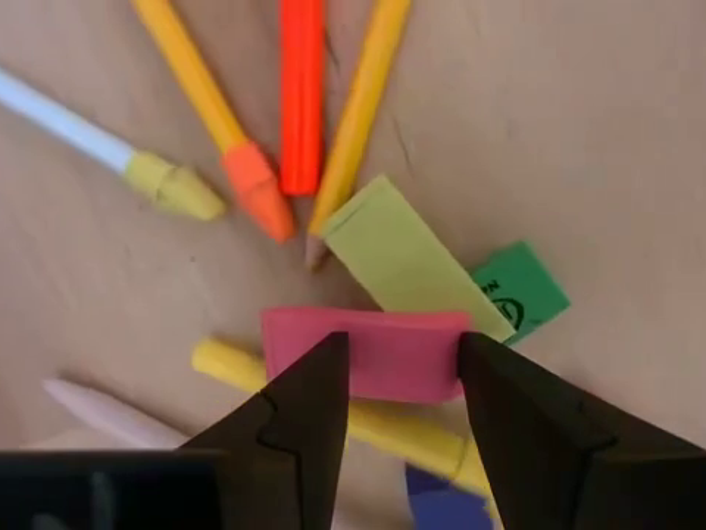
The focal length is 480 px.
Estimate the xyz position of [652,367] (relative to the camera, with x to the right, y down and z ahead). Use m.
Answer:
(0.069, 0.023, 0.107)

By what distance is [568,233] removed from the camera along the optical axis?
102mm

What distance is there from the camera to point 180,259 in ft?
0.382

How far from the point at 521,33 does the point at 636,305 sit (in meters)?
0.063

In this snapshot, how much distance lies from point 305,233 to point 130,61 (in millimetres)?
54

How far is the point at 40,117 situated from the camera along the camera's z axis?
0.355ft

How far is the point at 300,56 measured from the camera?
96 mm

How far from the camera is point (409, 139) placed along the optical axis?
10.2 cm

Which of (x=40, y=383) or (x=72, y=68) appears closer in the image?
(x=72, y=68)

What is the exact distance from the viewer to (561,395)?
7.3cm

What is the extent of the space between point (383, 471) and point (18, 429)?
4.05 inches

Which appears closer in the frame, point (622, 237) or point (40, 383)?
point (622, 237)

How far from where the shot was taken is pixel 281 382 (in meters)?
0.077

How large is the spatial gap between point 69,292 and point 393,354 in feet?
0.276

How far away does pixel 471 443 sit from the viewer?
0.114 meters

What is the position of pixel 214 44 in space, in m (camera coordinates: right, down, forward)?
(-0.030, -0.047, 0.103)
